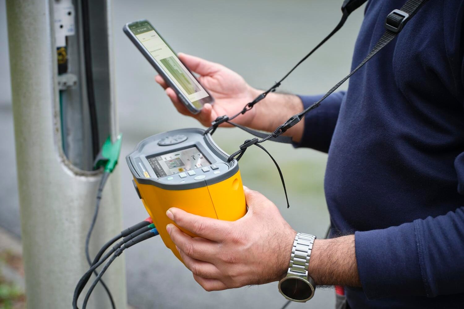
[request] Teleop here, how wide is the green test lead connector so I can set the jaws?
(A) 32 millimetres (B) 113 millimetres (C) 61 millimetres (D) 17 millimetres
[reply] (A) 32 millimetres
[request] Looking at this photo, is the wristwatch or the green test lead connector farther from where the picture was taken?
(A) the green test lead connector (B) the wristwatch
[reply] (A) the green test lead connector
